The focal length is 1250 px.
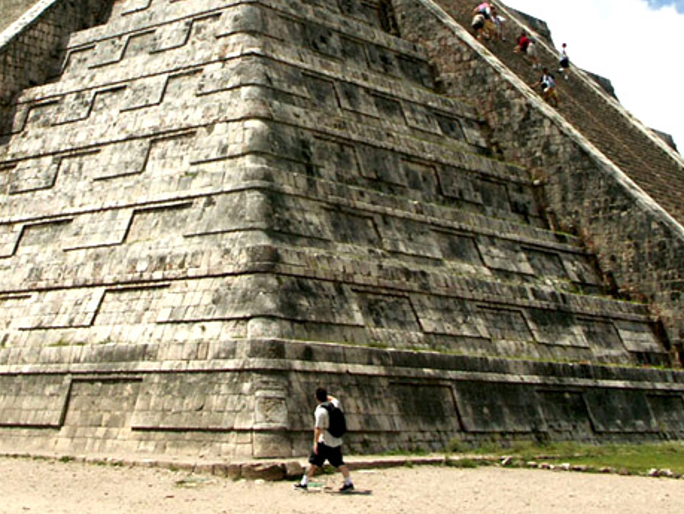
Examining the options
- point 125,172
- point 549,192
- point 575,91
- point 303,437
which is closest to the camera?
point 303,437

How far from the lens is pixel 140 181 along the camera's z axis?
17.6 metres

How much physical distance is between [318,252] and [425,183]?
4.20m

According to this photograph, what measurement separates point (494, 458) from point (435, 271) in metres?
3.25

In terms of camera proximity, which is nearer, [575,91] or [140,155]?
[140,155]

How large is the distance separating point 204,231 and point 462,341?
383 centimetres

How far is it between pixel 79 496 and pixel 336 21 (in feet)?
40.2

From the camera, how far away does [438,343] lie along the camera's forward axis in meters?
16.7

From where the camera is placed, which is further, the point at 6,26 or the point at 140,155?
the point at 6,26

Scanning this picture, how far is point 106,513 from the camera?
1052 cm

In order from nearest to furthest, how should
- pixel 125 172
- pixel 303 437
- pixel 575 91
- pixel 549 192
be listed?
pixel 303 437 → pixel 125 172 → pixel 549 192 → pixel 575 91

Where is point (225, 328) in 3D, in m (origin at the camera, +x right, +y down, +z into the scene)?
(-1.36, 0.83, 14.70)

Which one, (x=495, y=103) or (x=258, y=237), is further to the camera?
(x=495, y=103)

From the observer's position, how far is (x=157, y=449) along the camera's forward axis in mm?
14120

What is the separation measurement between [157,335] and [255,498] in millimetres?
3941

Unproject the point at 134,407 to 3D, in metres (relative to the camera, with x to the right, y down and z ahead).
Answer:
(-2.41, 1.74, 14.67)

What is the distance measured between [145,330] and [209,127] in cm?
363

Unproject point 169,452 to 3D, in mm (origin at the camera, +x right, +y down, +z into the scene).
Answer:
(-1915, 2146, 14005)

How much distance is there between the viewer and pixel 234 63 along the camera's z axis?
18.5 metres

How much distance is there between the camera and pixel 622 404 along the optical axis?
60.4 ft

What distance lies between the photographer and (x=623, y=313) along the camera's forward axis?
20418mm

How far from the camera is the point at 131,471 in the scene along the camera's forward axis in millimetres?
13587

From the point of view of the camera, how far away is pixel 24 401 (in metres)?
15.6
